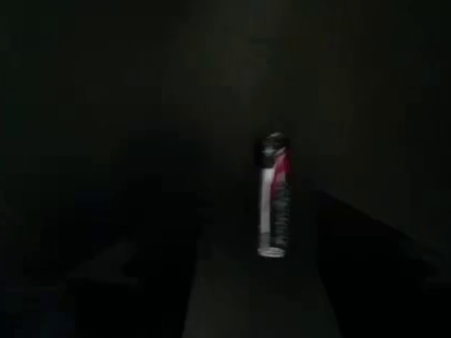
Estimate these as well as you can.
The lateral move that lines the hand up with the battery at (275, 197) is 12 millimetres to the right.
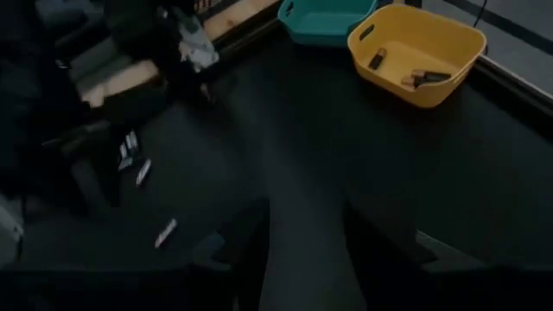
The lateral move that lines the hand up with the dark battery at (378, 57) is 143 millimetres to the right.
